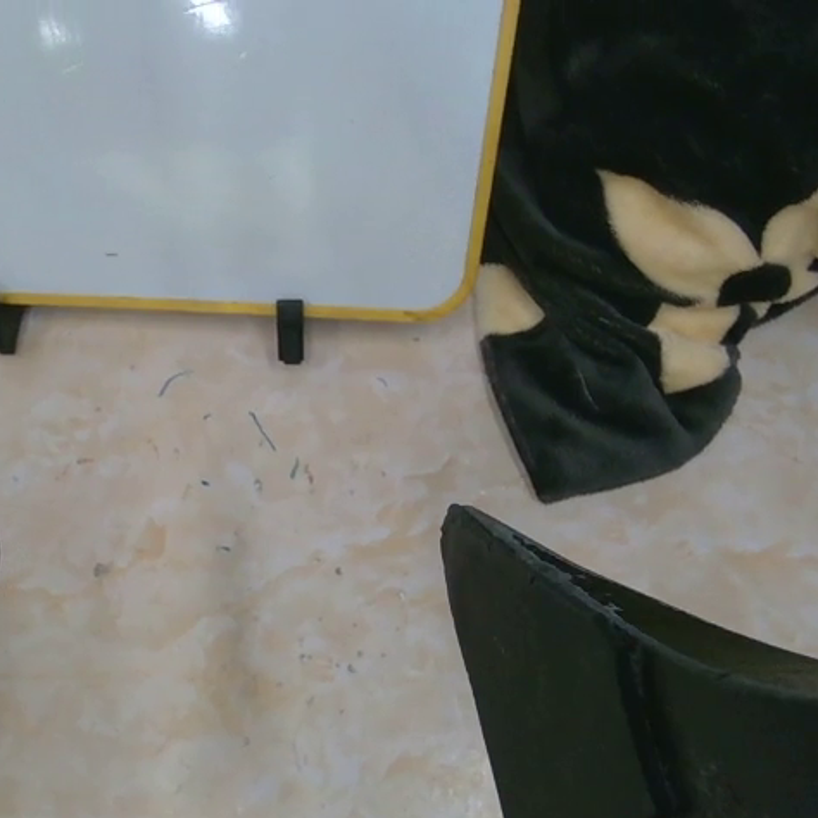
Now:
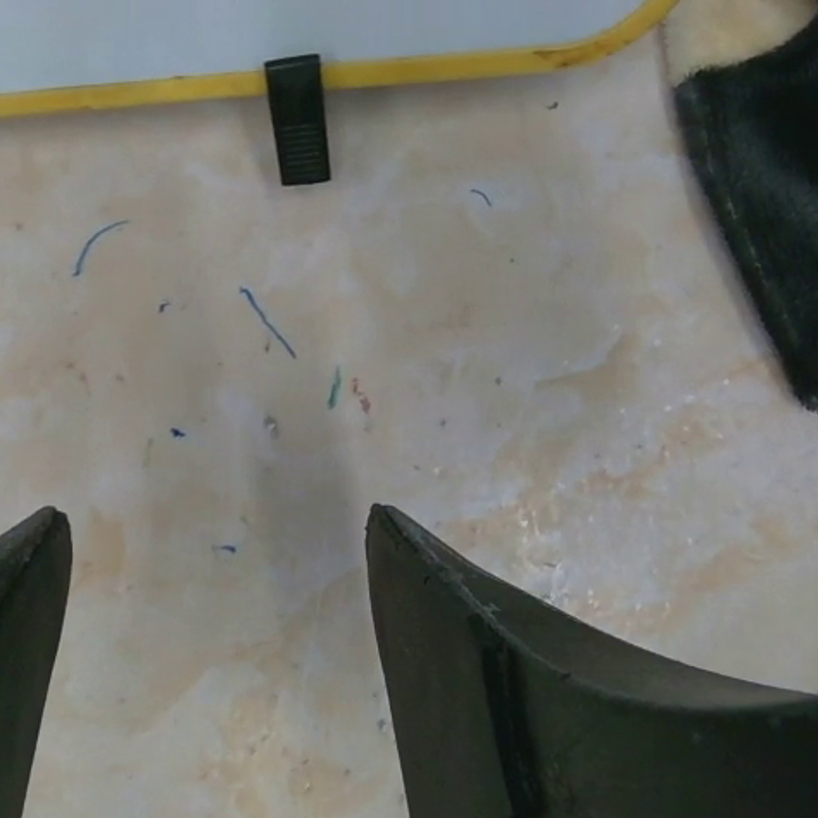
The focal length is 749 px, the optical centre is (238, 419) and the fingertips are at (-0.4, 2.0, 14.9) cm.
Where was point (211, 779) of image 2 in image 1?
[196, 682]
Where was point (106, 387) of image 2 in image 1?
[168, 454]
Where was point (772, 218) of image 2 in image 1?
[521, 405]
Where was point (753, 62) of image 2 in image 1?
[515, 334]
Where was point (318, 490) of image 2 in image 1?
[279, 521]
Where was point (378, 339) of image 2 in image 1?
[321, 445]
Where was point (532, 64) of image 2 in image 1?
[402, 317]
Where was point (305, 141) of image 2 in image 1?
[292, 340]
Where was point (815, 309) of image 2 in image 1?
[541, 449]
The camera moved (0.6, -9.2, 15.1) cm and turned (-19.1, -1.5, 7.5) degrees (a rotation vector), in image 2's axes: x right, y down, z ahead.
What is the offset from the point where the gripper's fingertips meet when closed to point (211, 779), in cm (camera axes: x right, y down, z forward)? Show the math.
In image 1: (196, 682)
Lens distortion: small
Without the rotation = (196, 682) rotated by (19.1, 1.5, -7.5) degrees = (234, 425)
Parallax in y = 425 − 779 = -354 px
Pixels from centre = 425 − 419 = 6 px
Depth = (focal length × move down − pixels from centre × move ahead) ÷ parallax = (749 × (-9.2) − 6 × 15.1) ÷ (-354) = (-6890.8 − 90.6) ÷ (-354) = -6981.4 ÷ (-354) = 19.7 cm
Right of the camera = (x − centre x) × depth ÷ focal length = (211 − 238) × 19.7 ÷ 749 = -0.7 cm
Down from the camera = (y − centre y) × depth ÷ focal length = (779 − 419) × 19.7 ÷ 749 = 9.5 cm
Offset = (right, down, depth) − fingertips = (-0.7, 9.5, 19.7) − (-0.4, 2.0, 14.9) = (-0.3, 7.5, 4.8) cm
Between the fingers? no
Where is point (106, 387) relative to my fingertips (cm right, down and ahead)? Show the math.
In image 1: (168, 454)
Lens distortion: small
Without the rotation = (168, 454) rotated by (19.1, 1.5, -7.5) degrees = (174, 207)
Parallax in y = 207 − 387 = -180 px
Pixels from centre = 207 − 419 = -212 px
Depth = (focal length × move down − pixels from centre × move ahead) ÷ parallax = (749 × (-9.2) − (-212) × 15.1) ÷ (-180) = (-6890.8 − (-3201.2)) ÷ (-180) = -3689.6 ÷ (-180) = 20.5 cm
Right of the camera = (x − centre x) × depth ÷ focal length = (106 − 238) × 20.5 ÷ 749 = -3.6 cm
Down from the camera = (y − centre y) × depth ÷ focal length = (387 − 419) × 20.5 ÷ 749 = -0.9 cm
Offset = (right, down, depth) − fingertips = (-3.6, -0.9, 20.5) − (-0.4, 2.0, 14.9) = (-3.2, -2.9, 5.6) cm
Between the fingers? no
